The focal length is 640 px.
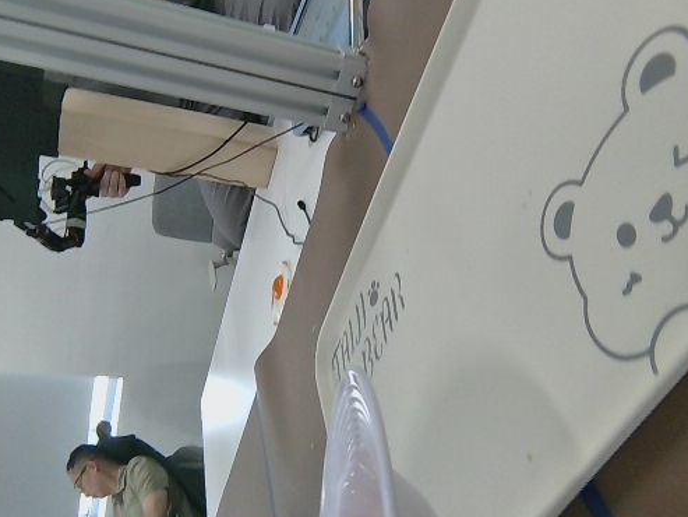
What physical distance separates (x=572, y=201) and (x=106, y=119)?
1056 millimetres

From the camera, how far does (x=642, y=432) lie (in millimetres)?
240

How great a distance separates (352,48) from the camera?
0.556 m

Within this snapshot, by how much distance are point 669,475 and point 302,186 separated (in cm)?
89.9

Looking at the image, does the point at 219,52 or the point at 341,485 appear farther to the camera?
the point at 219,52

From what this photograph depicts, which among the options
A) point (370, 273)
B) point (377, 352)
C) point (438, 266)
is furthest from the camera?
point (370, 273)

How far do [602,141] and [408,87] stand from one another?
21.7 centimetres

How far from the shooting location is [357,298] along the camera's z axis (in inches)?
20.04

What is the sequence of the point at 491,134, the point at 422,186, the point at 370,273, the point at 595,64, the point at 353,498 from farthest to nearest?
the point at 370,273 → the point at 422,186 → the point at 491,134 → the point at 595,64 → the point at 353,498

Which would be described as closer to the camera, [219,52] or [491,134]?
[491,134]

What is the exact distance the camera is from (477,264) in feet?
1.167

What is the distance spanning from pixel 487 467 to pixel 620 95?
187mm

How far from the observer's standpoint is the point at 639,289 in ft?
0.810

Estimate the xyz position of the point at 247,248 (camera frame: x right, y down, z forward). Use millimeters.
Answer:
(-213, -23, 1425)

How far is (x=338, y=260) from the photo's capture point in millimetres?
562

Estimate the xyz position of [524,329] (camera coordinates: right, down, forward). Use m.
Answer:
(0.087, 0.034, 0.311)

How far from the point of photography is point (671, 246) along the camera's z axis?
236 mm

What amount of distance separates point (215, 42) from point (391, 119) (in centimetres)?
15.7

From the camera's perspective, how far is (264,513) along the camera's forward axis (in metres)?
0.691

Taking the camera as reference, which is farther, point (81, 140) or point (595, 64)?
point (81, 140)

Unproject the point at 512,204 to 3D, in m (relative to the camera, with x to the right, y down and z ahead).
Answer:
(0.087, -0.028, 0.332)

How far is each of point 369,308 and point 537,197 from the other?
20.0cm

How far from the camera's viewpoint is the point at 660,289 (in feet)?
0.780
